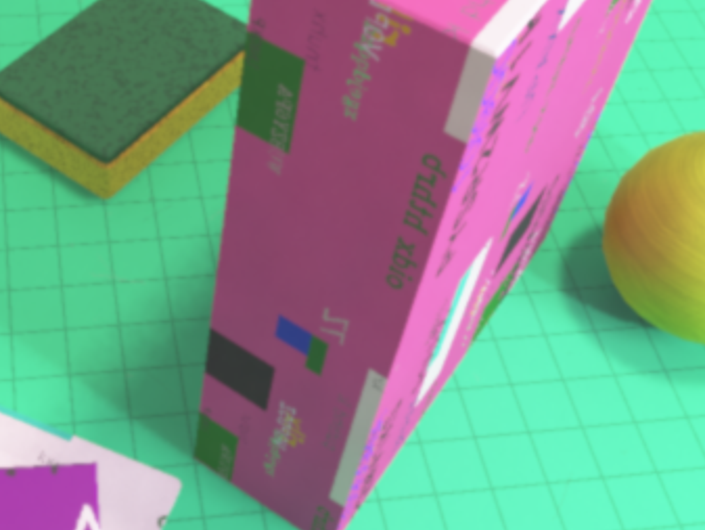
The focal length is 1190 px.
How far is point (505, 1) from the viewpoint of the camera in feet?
0.82

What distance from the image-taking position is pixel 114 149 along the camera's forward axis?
472 millimetres

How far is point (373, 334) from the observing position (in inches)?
12.61

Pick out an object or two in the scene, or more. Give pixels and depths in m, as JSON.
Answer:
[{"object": "sponge", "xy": [120, 80], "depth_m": 0.497}, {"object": "box", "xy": [444, 76], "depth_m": 0.250}]

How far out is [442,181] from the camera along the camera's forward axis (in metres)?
0.27

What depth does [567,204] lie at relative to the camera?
0.53 metres

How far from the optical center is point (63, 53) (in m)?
0.50
